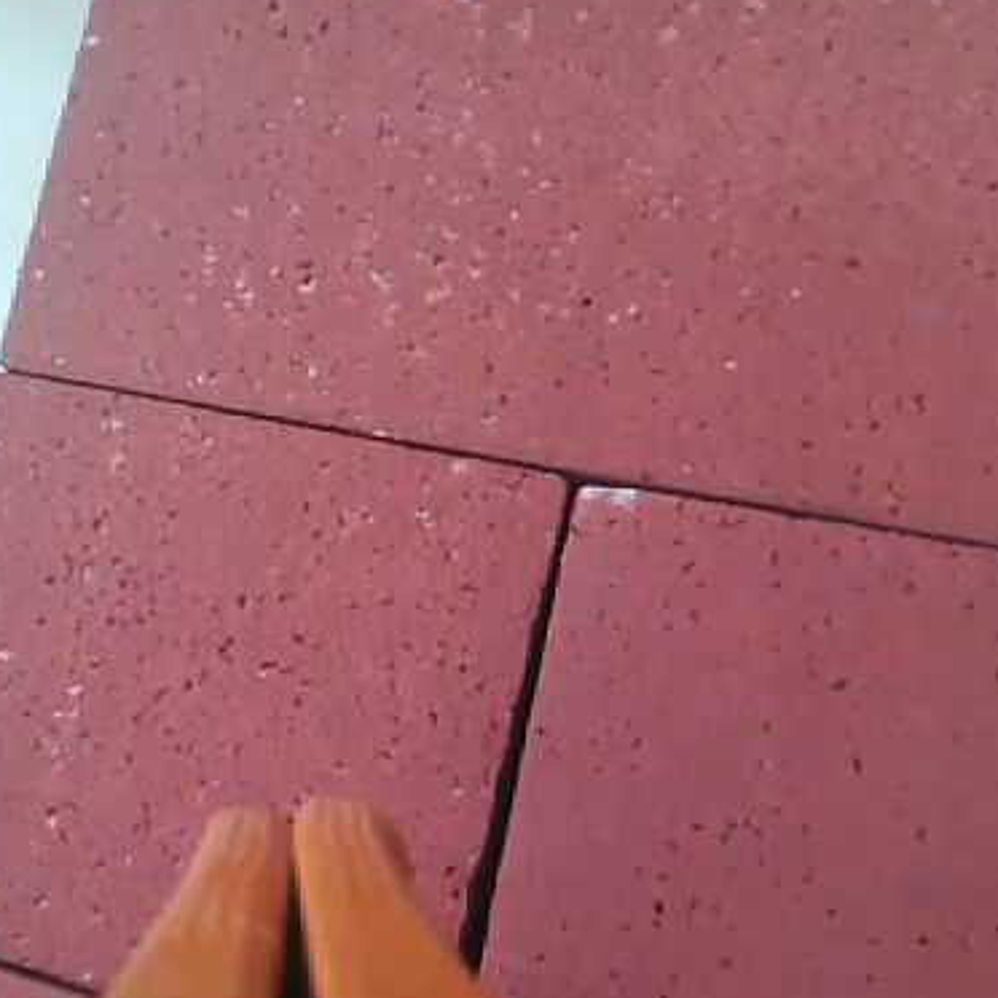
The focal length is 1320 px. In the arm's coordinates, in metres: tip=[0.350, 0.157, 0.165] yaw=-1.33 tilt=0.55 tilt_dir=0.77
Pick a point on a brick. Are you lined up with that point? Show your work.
Brick: at (830, 905)
Where the gripper would land: (500, 800)
Gap right in the image ≈ 0.057 m
Gap up in the image ≈ -0.015 m
Image right, in the arm's axes = (cos(yaw), sin(yaw)) = (cos(-1.33), sin(-1.33)) = (0.238, -0.971)
Image up, in the arm's axes = (-sin(yaw), cos(yaw)) = (0.971, 0.238)
Move = gap right * image right + gap up * image up = 0.057 * (0.238, -0.971) + (-0.015) * (0.971, 0.238) = (-0.001, -0.059) m
New position = tip + move = (0.350, 0.157) + (-0.001, -0.059) = (0.349, 0.098) m
Distance to move = sqrt((-0.001)^2 + (-0.059)^2) = 0.059 m
Lined up (within 0.02 m)? 0.059 >= 0.02, so no
